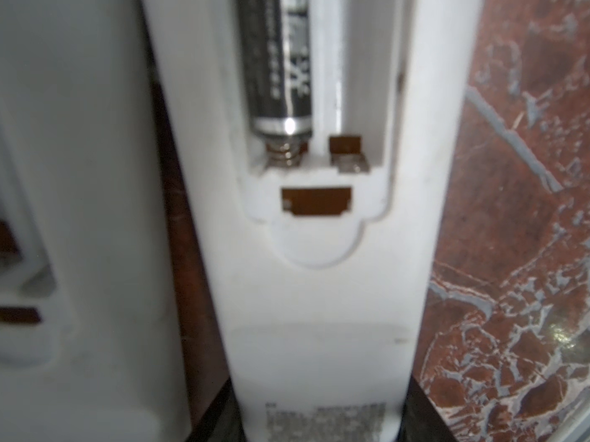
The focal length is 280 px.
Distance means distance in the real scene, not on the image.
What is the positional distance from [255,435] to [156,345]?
0.039 meters

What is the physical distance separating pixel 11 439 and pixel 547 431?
7.81 inches

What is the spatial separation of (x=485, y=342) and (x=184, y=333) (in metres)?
0.101

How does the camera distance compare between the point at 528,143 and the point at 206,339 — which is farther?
the point at 206,339

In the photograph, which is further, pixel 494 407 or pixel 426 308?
pixel 494 407

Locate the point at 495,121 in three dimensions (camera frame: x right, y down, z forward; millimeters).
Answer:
(48, -22, 63)

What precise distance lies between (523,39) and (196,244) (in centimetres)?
8.7

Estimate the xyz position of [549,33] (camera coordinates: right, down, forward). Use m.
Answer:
(0.054, -0.037, 0.055)

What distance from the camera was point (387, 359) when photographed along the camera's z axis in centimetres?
6.5

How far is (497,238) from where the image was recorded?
0.249 feet

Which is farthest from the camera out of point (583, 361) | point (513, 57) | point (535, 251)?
point (583, 361)

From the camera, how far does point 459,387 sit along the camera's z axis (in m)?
0.104

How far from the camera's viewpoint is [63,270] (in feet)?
0.180

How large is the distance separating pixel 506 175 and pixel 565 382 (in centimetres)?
10.0

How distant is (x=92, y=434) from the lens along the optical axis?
7.4cm

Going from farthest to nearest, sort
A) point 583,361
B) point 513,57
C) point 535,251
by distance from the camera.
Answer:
1. point 583,361
2. point 535,251
3. point 513,57

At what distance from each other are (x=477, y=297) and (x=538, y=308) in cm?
2.5

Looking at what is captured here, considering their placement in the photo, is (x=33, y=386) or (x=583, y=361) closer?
(x=33, y=386)

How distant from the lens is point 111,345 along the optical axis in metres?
0.062

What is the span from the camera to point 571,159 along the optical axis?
0.067 metres

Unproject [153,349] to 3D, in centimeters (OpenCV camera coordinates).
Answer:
(-3.1, 2.7, 6.6)

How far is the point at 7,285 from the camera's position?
58 mm

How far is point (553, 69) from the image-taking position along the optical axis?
5.8cm
